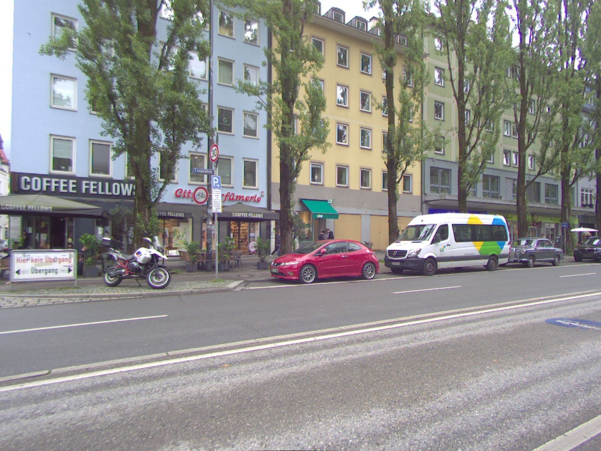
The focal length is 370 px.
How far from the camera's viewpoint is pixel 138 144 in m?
13.3

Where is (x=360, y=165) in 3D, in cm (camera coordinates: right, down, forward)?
(457, -440, 2836)

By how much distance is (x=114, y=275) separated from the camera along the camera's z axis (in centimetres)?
1043

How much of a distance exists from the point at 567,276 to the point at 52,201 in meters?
18.5

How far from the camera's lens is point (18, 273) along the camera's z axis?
965 centimetres

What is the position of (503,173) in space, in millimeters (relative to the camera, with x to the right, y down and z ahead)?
(20436, -5042, 37490)

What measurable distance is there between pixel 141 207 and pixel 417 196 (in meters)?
23.3

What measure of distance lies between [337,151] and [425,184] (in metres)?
9.26

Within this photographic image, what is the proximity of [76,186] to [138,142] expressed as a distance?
25.3ft

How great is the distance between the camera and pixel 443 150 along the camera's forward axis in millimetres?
33148

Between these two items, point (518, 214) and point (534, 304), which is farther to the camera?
point (518, 214)

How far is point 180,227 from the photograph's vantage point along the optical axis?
2194 cm

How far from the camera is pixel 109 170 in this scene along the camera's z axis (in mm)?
19448

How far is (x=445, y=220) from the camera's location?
15.9 metres

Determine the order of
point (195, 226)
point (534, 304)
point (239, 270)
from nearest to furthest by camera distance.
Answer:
point (534, 304) → point (239, 270) → point (195, 226)

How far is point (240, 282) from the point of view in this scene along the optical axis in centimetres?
1163

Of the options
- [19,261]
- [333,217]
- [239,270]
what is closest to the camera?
[19,261]

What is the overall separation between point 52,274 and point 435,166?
30077 millimetres

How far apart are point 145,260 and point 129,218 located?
19.9 feet

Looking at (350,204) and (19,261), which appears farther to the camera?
(350,204)

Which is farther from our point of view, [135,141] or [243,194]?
[243,194]

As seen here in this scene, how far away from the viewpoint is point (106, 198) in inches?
757

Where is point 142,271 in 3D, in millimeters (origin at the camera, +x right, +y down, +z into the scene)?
(-4434, 1248, 10301)
